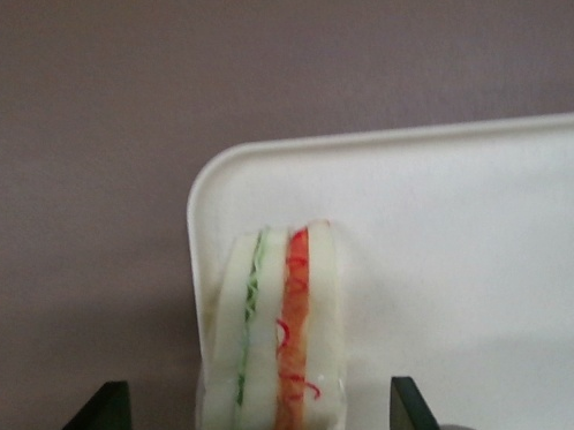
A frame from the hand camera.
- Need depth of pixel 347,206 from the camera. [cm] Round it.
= 22
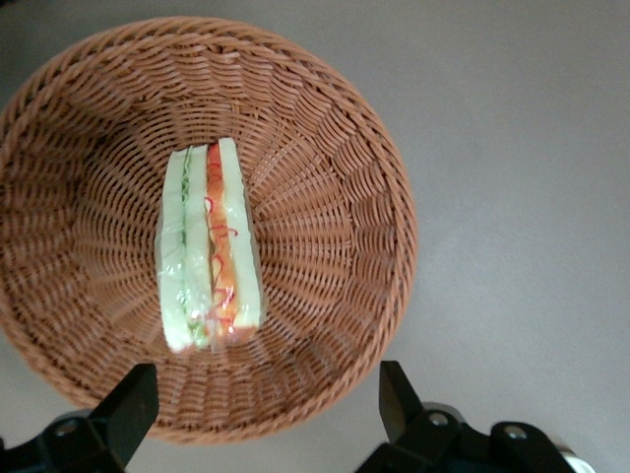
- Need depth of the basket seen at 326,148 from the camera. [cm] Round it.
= 28
